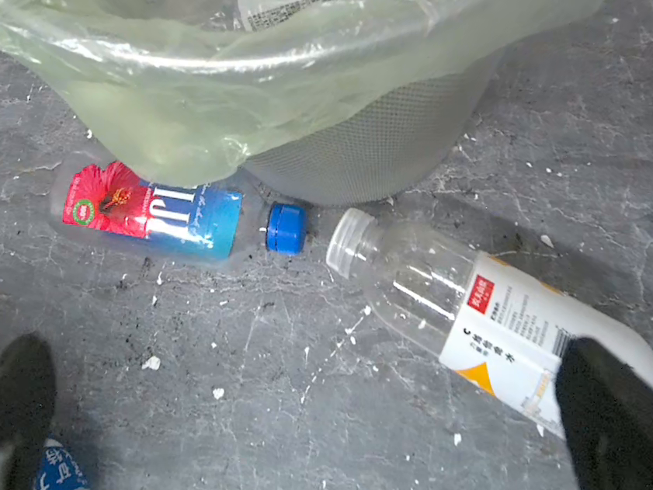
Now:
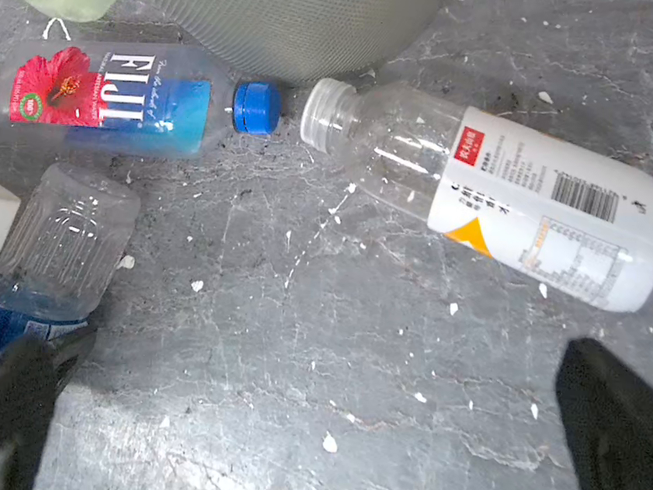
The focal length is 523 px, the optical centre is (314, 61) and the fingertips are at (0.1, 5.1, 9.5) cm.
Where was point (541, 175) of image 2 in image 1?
[543, 330]
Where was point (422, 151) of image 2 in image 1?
[432, 283]
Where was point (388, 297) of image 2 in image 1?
[397, 422]
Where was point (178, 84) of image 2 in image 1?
[219, 202]
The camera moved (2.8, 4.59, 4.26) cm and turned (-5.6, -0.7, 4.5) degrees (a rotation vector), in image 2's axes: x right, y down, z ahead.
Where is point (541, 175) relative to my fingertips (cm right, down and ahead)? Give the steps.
In image 1: (543, 330)
Lens distortion: small, but non-square pixels can throw off triangulation
Depth ≈ 24.9 cm
Right of the camera ≈ 10.9 cm
Down from the camera ≈ 5.1 cm
Offset = (right, down, depth) - fingertips = (10.9, 5.1, 24.9) - (0.1, 5.1, 9.5) = (10.8, 0.0, 15.4) cm
Between the fingers? no
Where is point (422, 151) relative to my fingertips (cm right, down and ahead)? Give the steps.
In image 1: (432, 283)
Lens distortion: small, but non-square pixels can throw off triangulation
Depth ≈ 26.8 cm
Right of the camera ≈ 5.5 cm
Down from the camera ≈ 4.3 cm
Offset = (right, down, depth) - fingertips = (5.5, 4.3, 26.8) - (0.1, 5.1, 9.5) = (5.4, -0.8, 17.3) cm
Between the fingers? no
